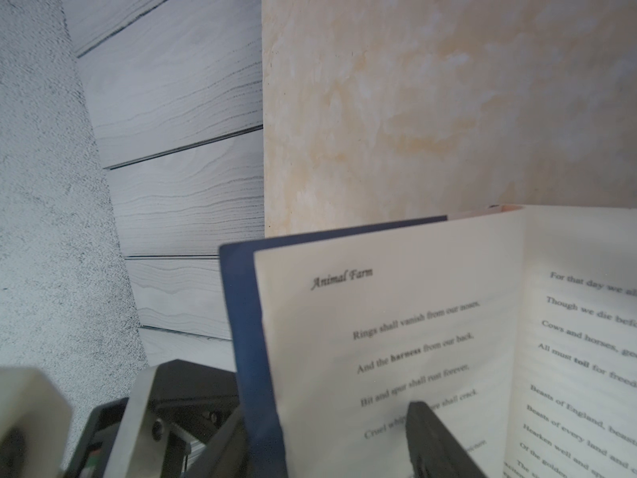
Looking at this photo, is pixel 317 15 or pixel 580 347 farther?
pixel 317 15

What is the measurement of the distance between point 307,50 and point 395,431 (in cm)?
32.2

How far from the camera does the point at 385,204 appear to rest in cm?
21.9

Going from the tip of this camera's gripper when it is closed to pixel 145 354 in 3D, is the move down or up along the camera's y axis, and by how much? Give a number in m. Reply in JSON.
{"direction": "down", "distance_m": 0.158}

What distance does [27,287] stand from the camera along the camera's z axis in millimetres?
428

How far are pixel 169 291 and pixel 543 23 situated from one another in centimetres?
57.4

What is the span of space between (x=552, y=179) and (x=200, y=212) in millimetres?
479

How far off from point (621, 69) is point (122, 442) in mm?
218

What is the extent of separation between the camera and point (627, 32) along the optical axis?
3.85 inches

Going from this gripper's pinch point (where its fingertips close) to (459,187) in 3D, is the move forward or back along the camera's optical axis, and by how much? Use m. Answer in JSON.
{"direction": "forward", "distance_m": 0.068}

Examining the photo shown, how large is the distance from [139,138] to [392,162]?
40.7 cm

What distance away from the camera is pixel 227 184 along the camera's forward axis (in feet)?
1.564

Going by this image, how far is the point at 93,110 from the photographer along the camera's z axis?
40.9 cm

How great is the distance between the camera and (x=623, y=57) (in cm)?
9.9

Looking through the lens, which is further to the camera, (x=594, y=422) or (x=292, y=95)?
(x=292, y=95)

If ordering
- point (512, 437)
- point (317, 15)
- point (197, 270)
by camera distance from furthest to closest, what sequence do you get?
point (197, 270), point (317, 15), point (512, 437)

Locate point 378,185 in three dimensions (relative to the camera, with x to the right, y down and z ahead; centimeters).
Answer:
(5.1, -4.1, 22.4)

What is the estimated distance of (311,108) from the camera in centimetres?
30.0

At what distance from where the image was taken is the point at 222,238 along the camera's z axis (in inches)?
19.93

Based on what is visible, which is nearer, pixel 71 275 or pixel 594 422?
pixel 594 422

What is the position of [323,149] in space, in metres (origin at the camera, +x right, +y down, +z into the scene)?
(0.007, -0.087, 0.288)

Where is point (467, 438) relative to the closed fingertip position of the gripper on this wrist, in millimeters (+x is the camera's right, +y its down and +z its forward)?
(55, 20, 9)

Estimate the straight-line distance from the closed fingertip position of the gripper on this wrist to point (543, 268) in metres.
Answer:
0.102

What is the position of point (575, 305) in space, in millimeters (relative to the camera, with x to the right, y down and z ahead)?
(106, 26, 104)

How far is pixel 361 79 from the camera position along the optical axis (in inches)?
8.91

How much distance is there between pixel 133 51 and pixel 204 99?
9.7 centimetres

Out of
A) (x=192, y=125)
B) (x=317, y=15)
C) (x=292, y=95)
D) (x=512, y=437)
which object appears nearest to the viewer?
(x=512, y=437)
